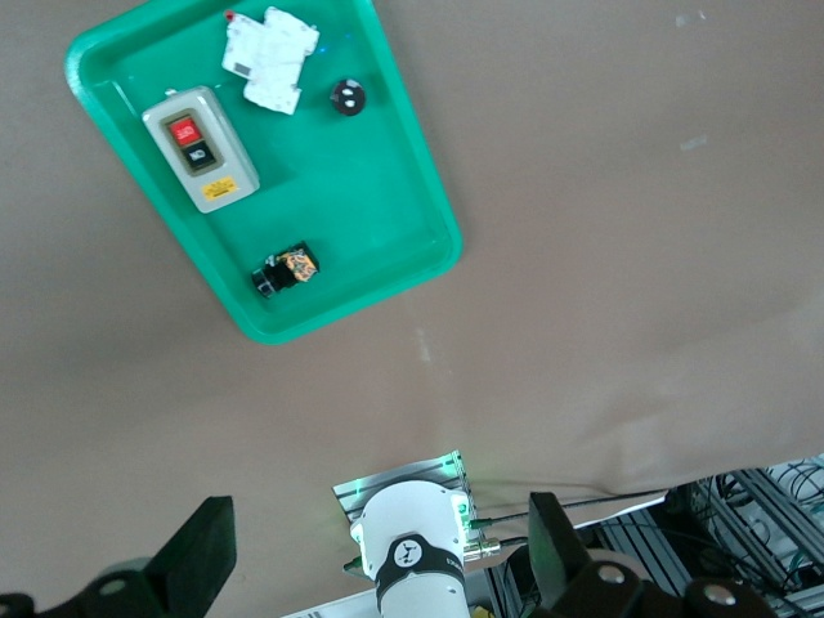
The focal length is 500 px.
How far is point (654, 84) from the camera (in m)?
0.516
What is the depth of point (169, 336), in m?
0.572
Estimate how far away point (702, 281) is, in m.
0.648
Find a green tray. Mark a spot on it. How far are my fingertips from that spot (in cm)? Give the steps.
Where the fingertips would meet: at (384, 503), depth: about 16.4 cm
Green tray: at (425, 258), depth: about 55.9 cm
Ahead = object depth - fingertip depth = 55.9 - 16.4 = 39.5 cm
Right of the fingertips: about 2.1 cm
Down from the fingertips: about -12.5 cm
Straight-line distance = sqrt(ahead^2 + right^2 + down^2) = sqrt(39.5^2 + 2.1^2 + (-12.5)^2) = 41.5 cm
